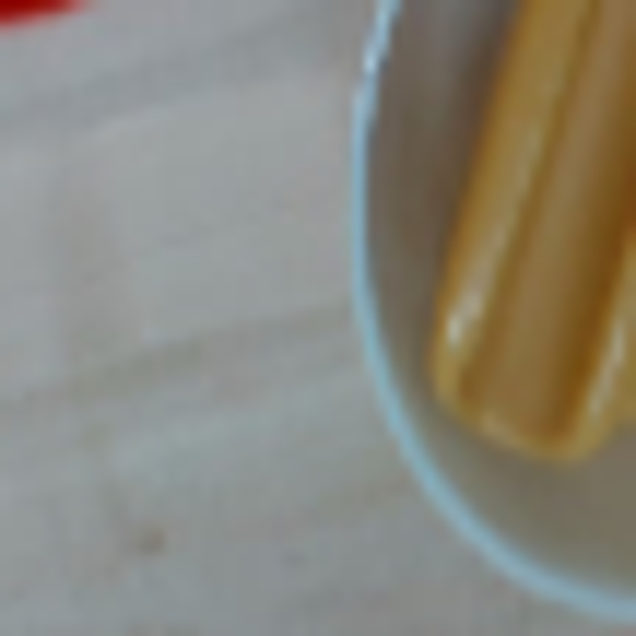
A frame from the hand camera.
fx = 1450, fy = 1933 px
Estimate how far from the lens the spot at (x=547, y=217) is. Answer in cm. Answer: Approximately 21.8 cm.
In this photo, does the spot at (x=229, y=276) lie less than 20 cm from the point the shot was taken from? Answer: No
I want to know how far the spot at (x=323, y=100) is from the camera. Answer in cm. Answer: 25.2 cm from the camera.
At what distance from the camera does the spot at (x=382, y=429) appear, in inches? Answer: Maybe 11.1 in.
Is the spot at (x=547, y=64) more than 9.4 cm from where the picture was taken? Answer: Yes
